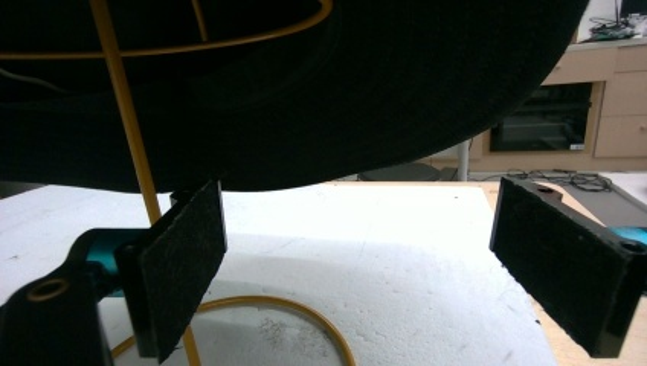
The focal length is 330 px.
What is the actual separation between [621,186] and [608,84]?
27.40 inches

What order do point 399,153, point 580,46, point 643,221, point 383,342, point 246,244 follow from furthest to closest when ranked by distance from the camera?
point 580,46 → point 643,221 → point 246,244 → point 383,342 → point 399,153

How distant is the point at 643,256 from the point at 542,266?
2.3 cm

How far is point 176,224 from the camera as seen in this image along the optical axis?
0.075 metres

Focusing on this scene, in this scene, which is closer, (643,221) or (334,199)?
(334,199)

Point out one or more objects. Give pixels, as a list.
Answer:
- hat (305, 92)

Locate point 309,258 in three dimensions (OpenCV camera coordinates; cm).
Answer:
(-1.4, 7.5, 32.8)

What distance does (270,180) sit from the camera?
0.213 m

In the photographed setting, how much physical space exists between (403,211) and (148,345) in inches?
14.62

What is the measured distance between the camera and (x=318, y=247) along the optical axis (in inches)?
13.59

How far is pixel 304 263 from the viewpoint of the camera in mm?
320

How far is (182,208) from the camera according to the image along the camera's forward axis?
3.15 inches

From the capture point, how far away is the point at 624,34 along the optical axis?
2.088 m

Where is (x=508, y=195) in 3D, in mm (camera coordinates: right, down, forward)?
(54, 4, 97)

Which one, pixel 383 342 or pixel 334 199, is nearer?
pixel 383 342

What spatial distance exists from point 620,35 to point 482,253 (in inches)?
105.80

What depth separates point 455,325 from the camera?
22.6 centimetres

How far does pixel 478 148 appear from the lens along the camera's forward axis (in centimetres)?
249.6
